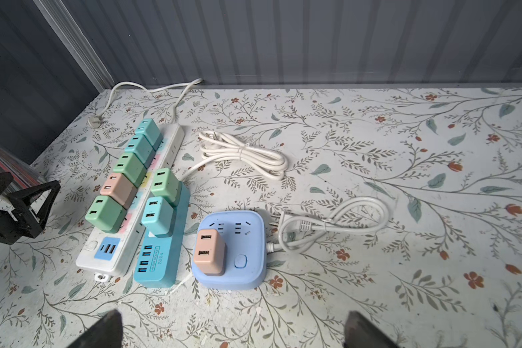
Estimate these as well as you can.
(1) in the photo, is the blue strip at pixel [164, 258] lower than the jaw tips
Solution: No
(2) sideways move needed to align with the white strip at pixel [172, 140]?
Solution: 12.0 cm left
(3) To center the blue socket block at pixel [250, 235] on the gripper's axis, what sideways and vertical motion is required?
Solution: 2.6 cm right, 9.3 cm down
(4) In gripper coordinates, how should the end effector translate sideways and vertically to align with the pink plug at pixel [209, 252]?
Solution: 2.5 cm left, 8.0 cm down
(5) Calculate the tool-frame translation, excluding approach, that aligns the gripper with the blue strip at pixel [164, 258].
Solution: 9.4 cm left, 12.8 cm down
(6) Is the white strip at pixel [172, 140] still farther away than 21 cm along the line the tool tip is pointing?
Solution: Yes
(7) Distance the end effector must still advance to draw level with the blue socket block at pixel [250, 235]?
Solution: About 18.2 cm
